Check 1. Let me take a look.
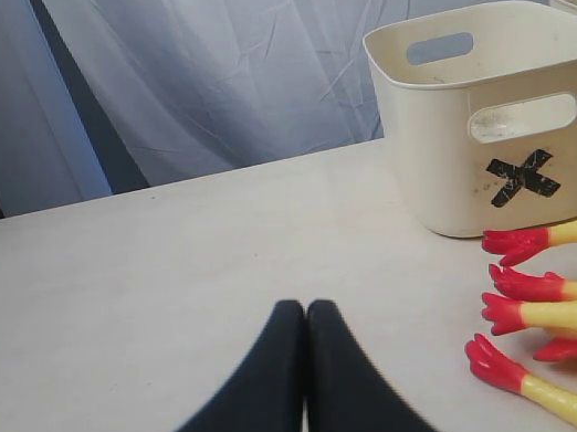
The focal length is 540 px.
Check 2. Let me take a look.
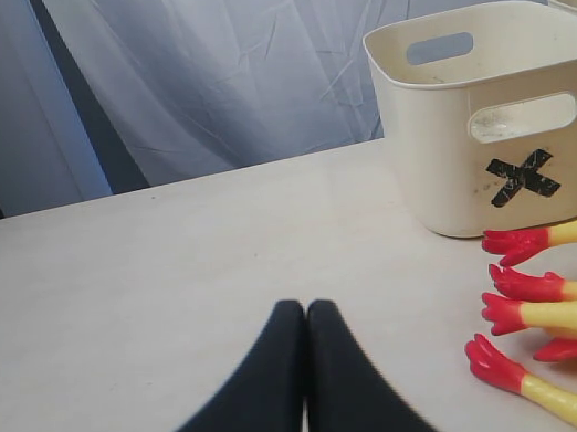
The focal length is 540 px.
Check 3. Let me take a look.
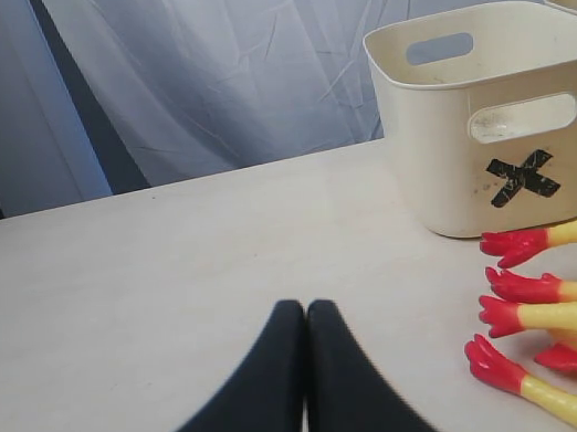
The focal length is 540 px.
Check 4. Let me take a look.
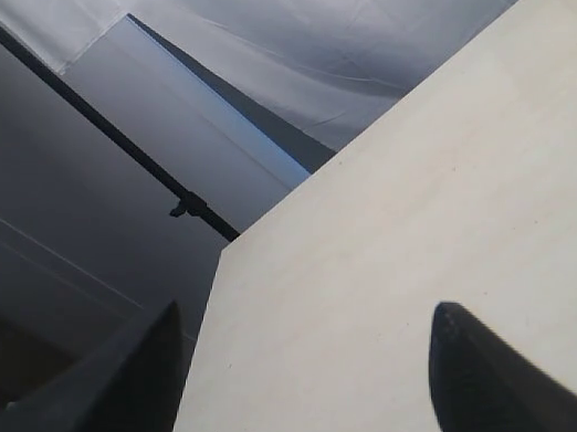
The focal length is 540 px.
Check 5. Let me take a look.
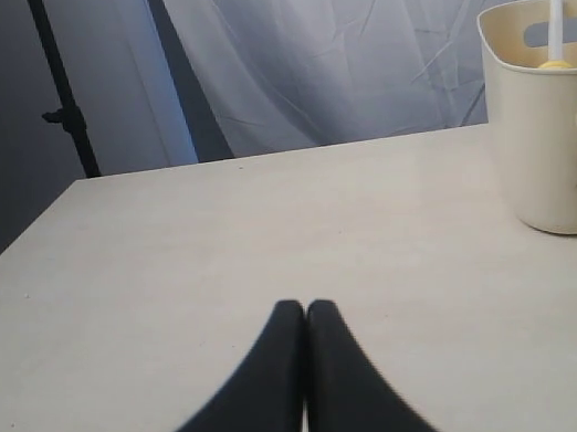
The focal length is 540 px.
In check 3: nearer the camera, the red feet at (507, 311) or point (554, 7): The red feet at (507, 311)
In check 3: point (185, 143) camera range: 0.929 m
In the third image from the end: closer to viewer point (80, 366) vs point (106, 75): Point (80, 366)
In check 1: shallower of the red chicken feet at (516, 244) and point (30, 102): The red chicken feet at (516, 244)
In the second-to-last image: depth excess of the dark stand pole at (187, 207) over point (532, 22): 0.343 m
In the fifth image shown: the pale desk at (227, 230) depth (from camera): 0.565 m
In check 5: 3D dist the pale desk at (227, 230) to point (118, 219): 0.152 m
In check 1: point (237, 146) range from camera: 0.906 m
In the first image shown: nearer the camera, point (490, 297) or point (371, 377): Point (371, 377)
